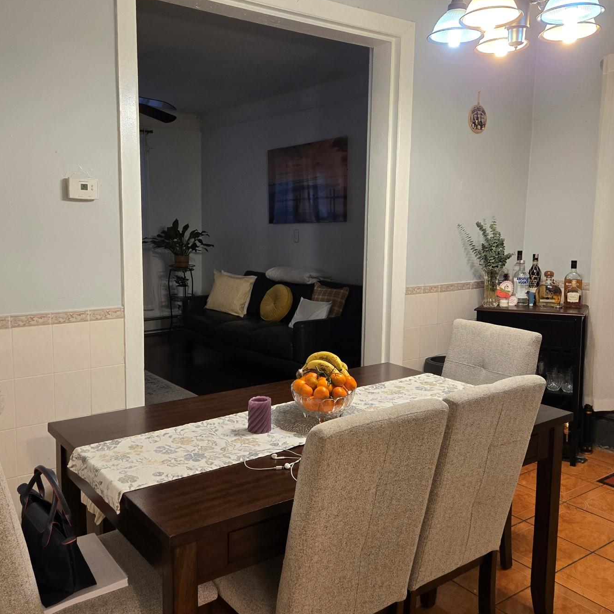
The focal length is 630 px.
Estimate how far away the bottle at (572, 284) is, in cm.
387.0
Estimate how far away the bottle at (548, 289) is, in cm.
403.2
